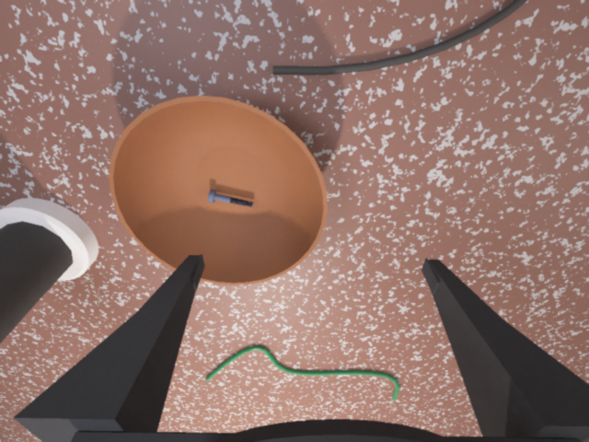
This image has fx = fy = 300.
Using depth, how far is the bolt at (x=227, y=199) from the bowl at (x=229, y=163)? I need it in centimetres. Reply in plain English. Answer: About 3.1cm apart.
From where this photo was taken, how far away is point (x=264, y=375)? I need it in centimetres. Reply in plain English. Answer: Looks like 43.9cm.
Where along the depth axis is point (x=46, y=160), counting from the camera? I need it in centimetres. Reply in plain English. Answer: 25.9cm from the camera.
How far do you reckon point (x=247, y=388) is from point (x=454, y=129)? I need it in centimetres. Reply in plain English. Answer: I get 44.5cm.
